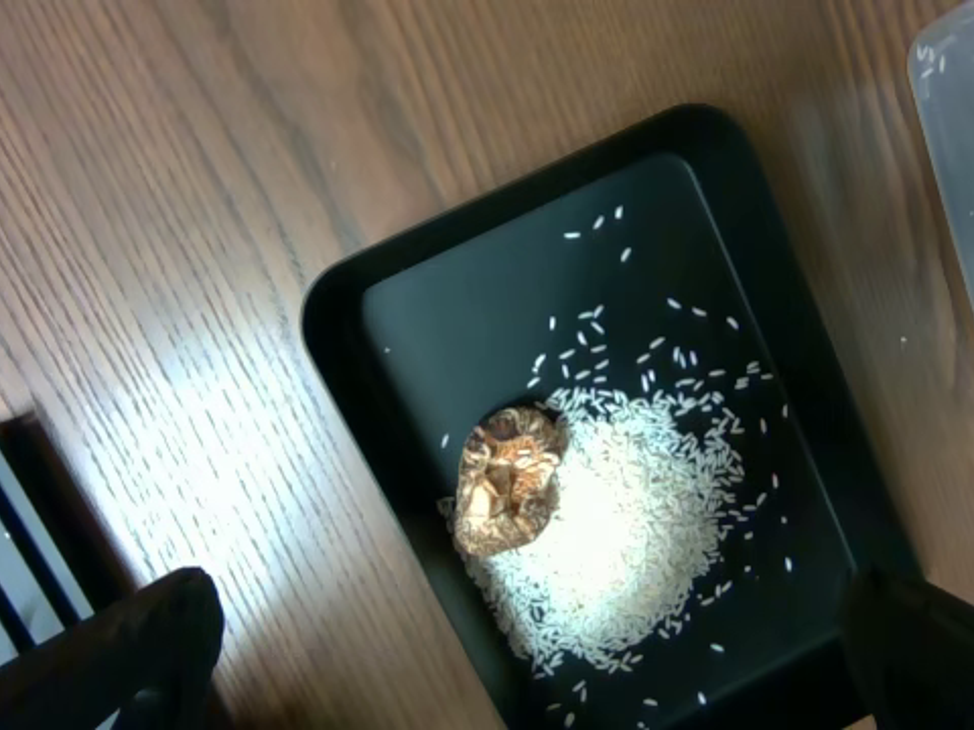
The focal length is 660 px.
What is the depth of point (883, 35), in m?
0.298
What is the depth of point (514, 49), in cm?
27.9
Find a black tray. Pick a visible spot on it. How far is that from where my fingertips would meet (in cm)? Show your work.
Where the fingertips would meet: at (525, 599), depth ~ 9.5 cm
Black tray: at (427, 313), depth ~ 28.5 cm
Ahead = object depth - fingertip depth = 28.5 - 9.5 = 19.0 cm
Right of the fingertips ~ -4.4 cm
Down from the fingertips ~ -5.7 cm
Straight-line distance = sqrt(ahead**2 + right**2 + down**2) = sqrt(19.0**2 + (-4.4)**2 + (-5.7)**2) = 20.3 cm
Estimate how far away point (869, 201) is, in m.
0.305
